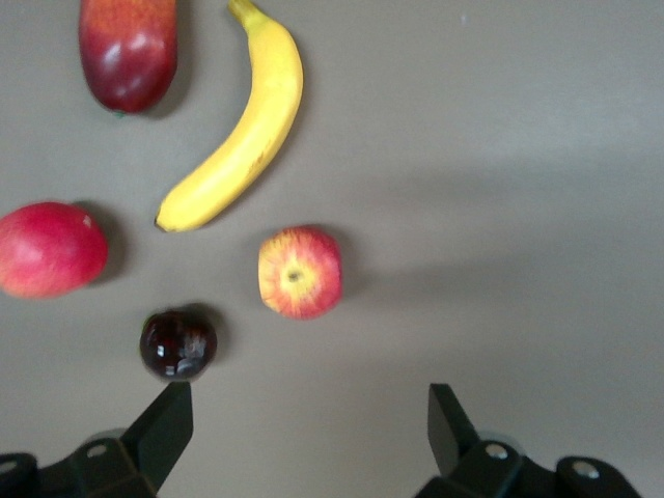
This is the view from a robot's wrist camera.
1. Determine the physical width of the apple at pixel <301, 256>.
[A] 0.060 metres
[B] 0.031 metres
A
